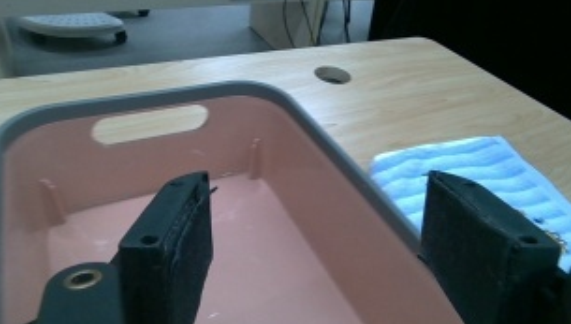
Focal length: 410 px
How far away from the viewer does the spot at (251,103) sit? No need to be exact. ~13 in
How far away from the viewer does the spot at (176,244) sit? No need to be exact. ~3 in
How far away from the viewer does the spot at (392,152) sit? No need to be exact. ~15 in
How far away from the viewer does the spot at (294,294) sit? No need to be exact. ~11 in
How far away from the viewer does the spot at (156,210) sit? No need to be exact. ~3 in
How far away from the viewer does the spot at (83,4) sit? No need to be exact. ~50 in
